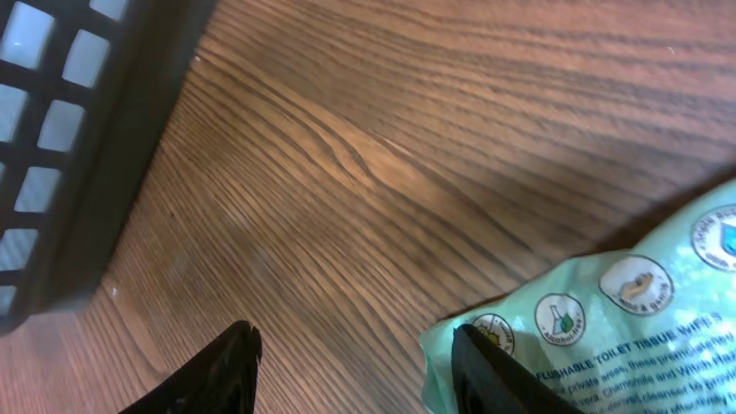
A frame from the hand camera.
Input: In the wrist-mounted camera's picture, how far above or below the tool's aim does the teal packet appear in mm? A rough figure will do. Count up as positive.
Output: 5
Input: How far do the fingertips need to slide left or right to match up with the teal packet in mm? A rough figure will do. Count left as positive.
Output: -63
